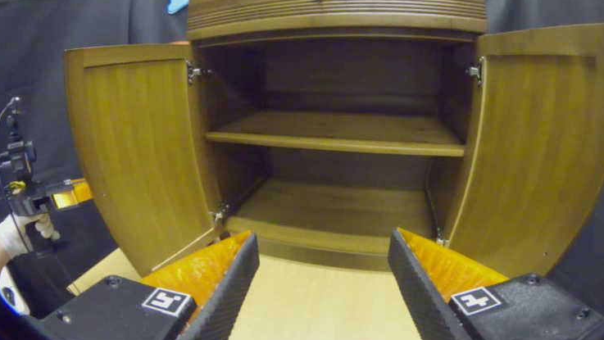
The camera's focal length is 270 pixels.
pixel (337, 120) camera depth (m):
0.640
pixel (117, 66) distance from viewpoint (m):
0.311
depth of pixel (165, 298) (m):
0.075
camera-to-pixel (244, 277) distance (m):
0.124
camera range to pixel (133, 179) (m):
0.398
estimated 3D distance, pixel (133, 179) to pixel (320, 174) (m):
0.641
pixel (342, 157) range from camera (m):
0.873
